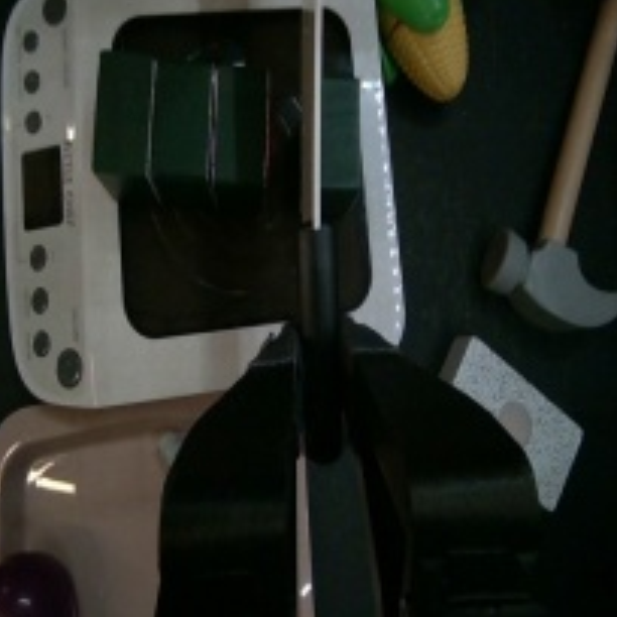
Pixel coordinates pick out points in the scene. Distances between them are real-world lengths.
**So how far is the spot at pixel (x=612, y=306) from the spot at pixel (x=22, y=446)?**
Around 11.8 inches

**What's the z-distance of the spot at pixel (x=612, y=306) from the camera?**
Around 10.0 inches

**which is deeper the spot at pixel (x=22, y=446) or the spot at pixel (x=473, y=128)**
The spot at pixel (x=473, y=128)

